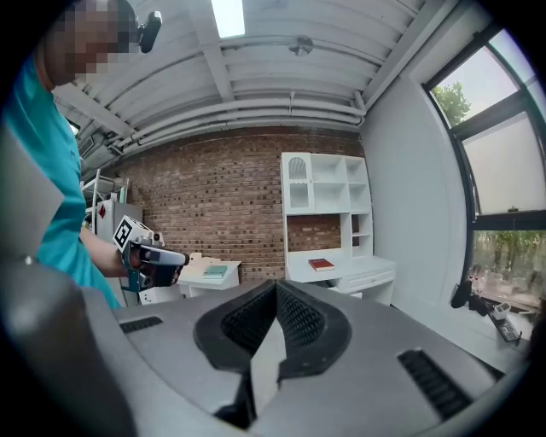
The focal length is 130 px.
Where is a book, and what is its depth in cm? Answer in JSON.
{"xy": [321, 265], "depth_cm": 110.0}
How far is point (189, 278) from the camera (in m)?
0.94
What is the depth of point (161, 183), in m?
1.54
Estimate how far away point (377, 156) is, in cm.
136.8
